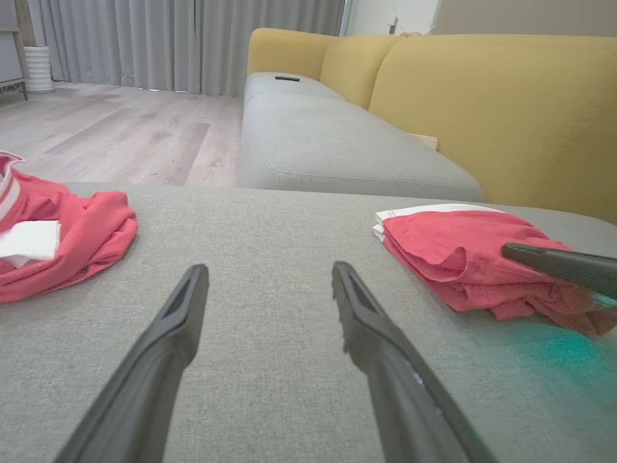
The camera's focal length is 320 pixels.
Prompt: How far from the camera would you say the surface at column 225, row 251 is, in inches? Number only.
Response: 12.0

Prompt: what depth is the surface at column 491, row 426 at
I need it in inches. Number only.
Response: 8.2

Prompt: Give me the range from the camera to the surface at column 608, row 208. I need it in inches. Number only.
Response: 31.1

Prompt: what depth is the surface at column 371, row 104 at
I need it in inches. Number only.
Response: 65.9

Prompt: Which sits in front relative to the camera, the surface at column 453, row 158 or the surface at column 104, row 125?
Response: surface at column 453, row 158

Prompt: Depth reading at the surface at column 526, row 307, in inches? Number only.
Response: 10.9

